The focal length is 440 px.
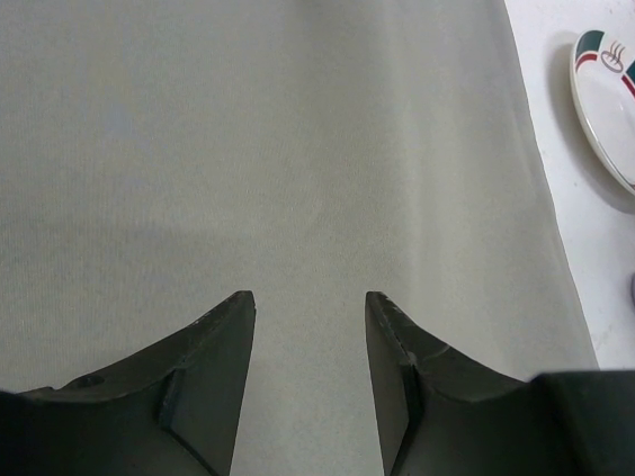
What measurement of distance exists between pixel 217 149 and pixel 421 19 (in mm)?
202

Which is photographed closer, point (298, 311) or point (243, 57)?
point (298, 311)

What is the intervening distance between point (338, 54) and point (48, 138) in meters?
0.17

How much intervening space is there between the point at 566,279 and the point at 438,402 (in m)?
0.32

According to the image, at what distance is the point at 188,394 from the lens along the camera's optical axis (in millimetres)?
81

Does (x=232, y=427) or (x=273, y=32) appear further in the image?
(x=273, y=32)

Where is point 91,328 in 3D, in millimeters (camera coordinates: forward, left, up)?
(179, 91, -37)

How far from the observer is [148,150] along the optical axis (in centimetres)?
21.1

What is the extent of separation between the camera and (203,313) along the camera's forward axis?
200 mm

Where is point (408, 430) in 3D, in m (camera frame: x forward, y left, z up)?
(0.078, -0.016, -0.035)

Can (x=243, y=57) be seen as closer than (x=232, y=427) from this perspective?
No

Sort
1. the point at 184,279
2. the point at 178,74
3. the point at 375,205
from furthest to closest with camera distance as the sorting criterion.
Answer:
the point at 375,205
the point at 178,74
the point at 184,279

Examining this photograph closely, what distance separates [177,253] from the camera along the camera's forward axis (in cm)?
20.3

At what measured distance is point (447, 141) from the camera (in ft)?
1.03

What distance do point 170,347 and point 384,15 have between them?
290 millimetres

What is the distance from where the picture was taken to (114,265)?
19.0cm

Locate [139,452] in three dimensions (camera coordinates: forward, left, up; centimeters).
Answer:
(6.0, 2.5, -3.0)

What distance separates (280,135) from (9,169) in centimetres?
12.6

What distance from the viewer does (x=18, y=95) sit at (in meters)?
0.19

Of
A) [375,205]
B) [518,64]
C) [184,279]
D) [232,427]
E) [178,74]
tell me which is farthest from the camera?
[518,64]

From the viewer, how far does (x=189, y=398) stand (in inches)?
3.21

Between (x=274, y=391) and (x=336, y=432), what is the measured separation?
40 millimetres

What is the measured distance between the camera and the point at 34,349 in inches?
6.61
